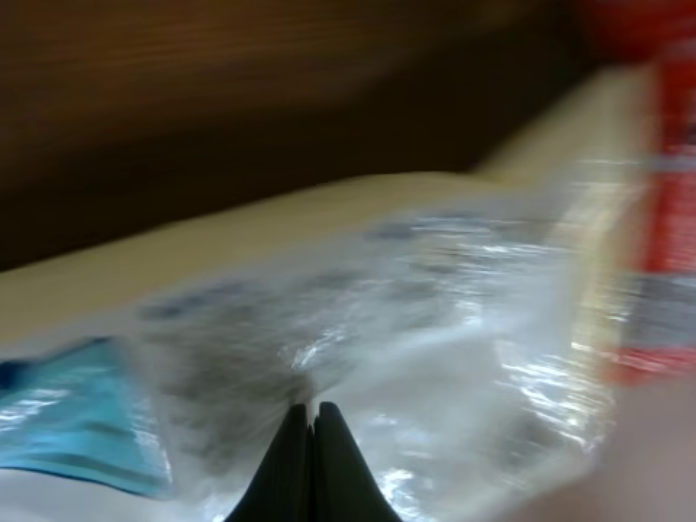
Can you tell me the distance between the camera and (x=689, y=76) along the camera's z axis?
0.392 ft

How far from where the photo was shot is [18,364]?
0.090m

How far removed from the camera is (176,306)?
9.8 centimetres

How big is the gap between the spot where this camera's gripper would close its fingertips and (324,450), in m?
0.023

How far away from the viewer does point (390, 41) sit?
0.118m

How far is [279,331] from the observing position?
0.109 metres

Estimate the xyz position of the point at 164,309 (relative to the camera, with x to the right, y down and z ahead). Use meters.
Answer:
(-0.039, 0.010, 0.097)

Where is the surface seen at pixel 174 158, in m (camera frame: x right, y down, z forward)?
(-0.040, -0.024, 0.107)

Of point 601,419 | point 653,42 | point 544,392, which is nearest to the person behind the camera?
point 653,42

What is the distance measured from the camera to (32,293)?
9.4 cm

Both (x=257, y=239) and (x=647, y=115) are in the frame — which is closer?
(x=257, y=239)

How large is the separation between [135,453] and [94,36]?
3.65 inches

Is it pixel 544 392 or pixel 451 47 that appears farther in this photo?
pixel 544 392

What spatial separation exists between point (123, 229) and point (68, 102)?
0.098ft

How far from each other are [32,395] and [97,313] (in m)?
0.022

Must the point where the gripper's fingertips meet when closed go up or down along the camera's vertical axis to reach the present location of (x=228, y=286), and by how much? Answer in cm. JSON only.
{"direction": "up", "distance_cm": 2.9}

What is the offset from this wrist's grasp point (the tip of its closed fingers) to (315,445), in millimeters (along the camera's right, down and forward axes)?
(2, -5, -21)

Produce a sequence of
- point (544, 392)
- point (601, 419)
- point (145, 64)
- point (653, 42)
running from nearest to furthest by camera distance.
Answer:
point (145, 64) < point (653, 42) < point (544, 392) < point (601, 419)

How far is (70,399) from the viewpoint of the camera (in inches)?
3.80

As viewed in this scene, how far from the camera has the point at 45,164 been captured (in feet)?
0.319

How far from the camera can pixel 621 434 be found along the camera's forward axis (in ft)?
0.734

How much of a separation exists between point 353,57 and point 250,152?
0.113ft

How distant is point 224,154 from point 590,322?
12.0 centimetres

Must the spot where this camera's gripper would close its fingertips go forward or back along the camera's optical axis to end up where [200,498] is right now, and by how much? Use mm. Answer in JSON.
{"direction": "forward", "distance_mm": 23}

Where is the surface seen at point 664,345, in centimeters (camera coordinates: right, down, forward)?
(10.4, 2.8, 16.1)

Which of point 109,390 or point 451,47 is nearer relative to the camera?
point 109,390

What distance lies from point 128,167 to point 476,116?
0.306ft
